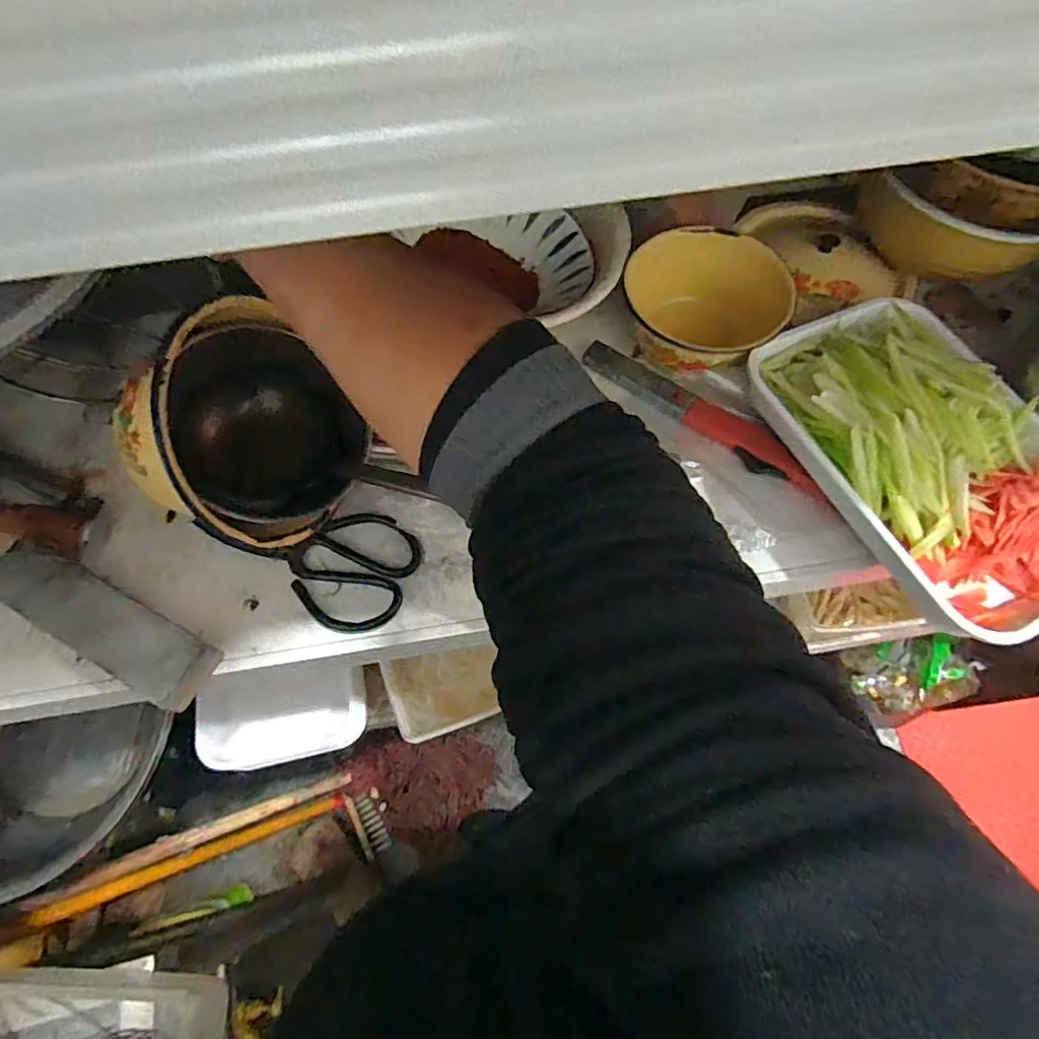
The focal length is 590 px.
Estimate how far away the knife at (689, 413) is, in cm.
55.0
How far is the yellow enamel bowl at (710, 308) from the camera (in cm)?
56.9
